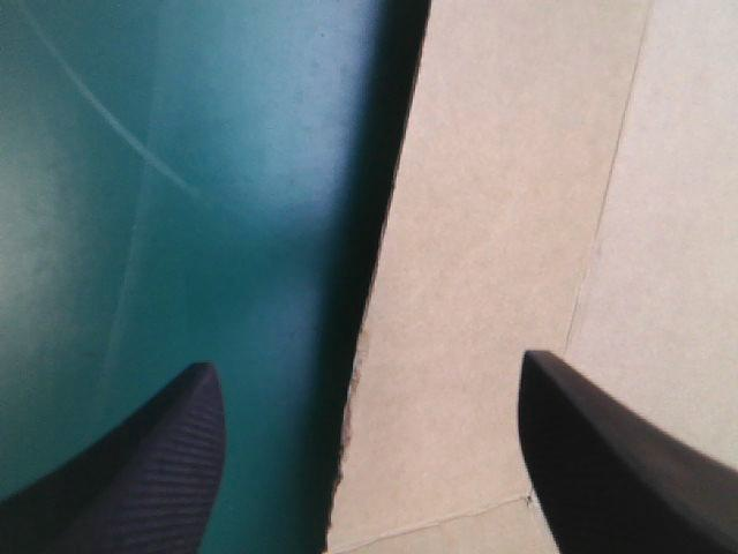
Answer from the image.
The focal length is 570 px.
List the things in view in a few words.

Cardboard, teal surface, two dark gripper fingers

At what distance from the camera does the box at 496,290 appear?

20.8 cm

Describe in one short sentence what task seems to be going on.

The open gripper is positioned over a piece of cardboard, perhaps to grasp or fold it.

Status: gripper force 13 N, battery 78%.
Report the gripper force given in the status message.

13 N

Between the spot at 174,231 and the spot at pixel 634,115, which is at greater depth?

the spot at pixel 634,115

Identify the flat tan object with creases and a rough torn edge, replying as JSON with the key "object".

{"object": "cardboard"}

